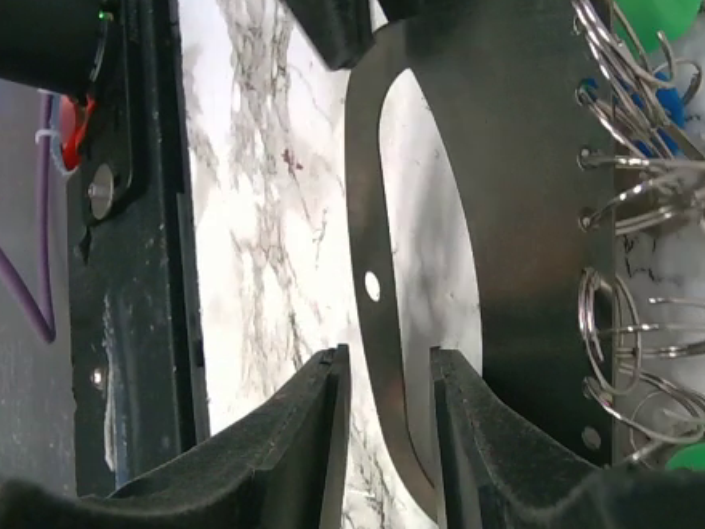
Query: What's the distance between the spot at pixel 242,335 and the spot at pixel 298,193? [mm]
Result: Roughly 62 mm.
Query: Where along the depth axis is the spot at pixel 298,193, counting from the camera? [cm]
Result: 22.7 cm or so.
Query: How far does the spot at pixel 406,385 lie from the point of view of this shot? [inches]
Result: 7.0 in or so.
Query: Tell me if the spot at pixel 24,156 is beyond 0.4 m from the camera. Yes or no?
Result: yes
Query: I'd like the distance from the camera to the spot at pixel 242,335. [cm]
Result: Somewhere near 24.9 cm.
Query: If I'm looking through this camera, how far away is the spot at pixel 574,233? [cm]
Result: Close to 12.1 cm.
